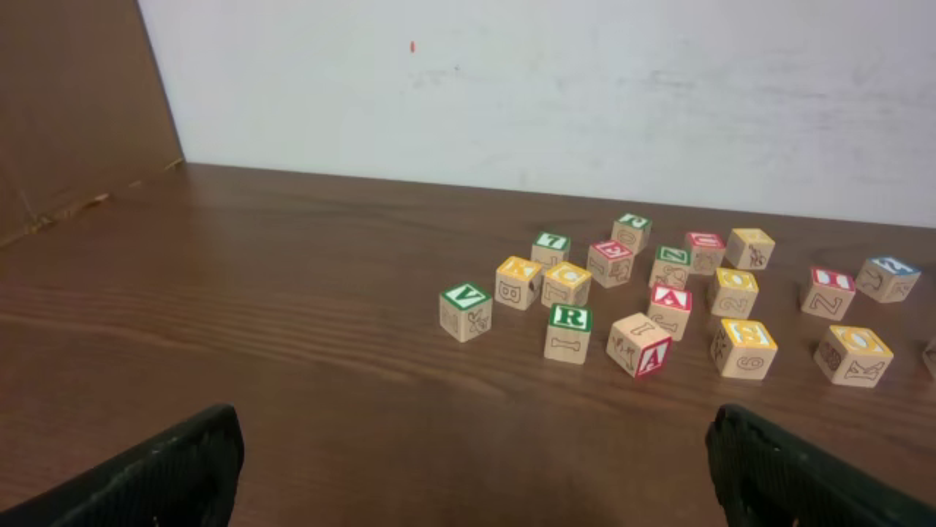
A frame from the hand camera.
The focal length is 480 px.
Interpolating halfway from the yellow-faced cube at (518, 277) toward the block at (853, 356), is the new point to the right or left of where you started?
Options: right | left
right
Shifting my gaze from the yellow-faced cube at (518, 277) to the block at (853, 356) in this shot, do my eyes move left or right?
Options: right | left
right
